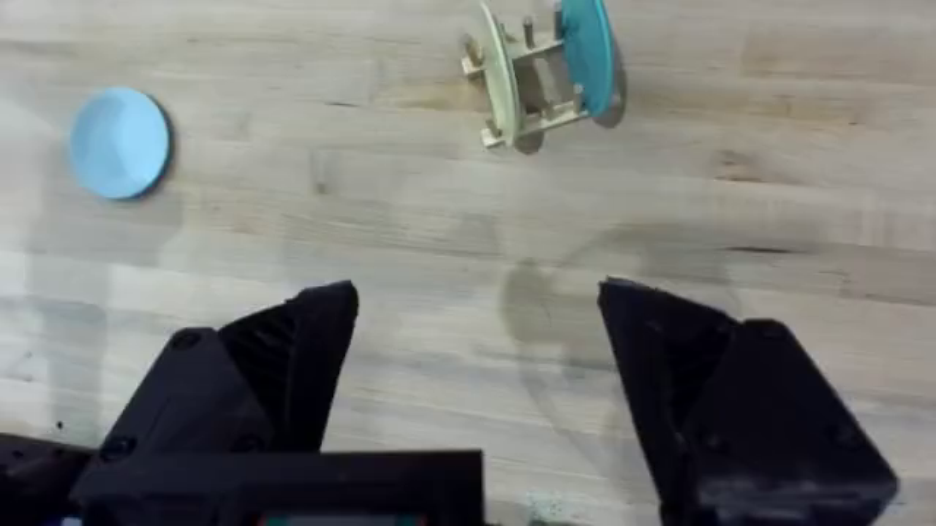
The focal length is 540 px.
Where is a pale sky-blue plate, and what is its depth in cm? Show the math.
Pixel: (119, 142)
Endpoints: (122, 88), (122, 199)
Size in pixels = 199 − 88 = 111 px
Real size ≈ 11.5 cm
Distance from the camera = focal length × real size / size in pixels = 540 × 11.5 / 111 = 55.9 cm
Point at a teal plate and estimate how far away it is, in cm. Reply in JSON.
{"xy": [585, 56], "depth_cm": 42.1}
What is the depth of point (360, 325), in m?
0.516
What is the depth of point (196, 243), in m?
0.545
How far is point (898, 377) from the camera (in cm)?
44.2
